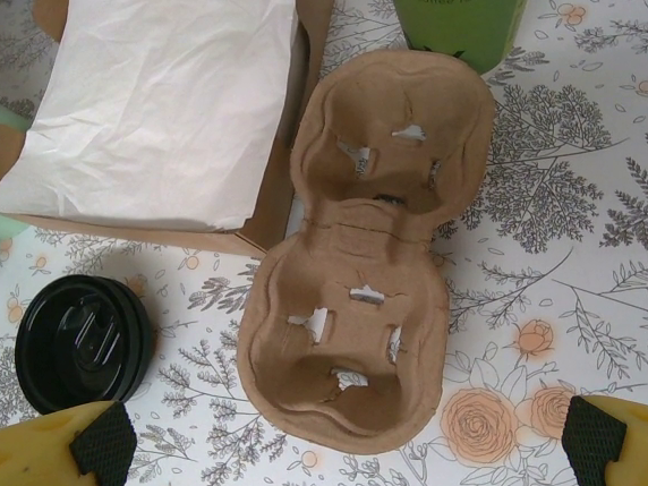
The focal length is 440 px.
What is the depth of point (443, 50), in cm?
24.4
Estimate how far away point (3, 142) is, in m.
0.310
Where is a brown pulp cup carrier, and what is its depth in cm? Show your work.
Location: (369, 223)
Opposite edges: (324, 444), (401, 51)
Size in pixels = √((401 − 324)² + (444 − 51)²) = 400 px
True size ≈ 21.3 cm
Distance = focal length × true size / size in pixels = 440 × 21.3 / 400 = 23.4 cm
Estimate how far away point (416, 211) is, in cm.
26.9
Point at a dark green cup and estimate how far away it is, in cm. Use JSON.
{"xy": [466, 19], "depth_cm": 21.5}
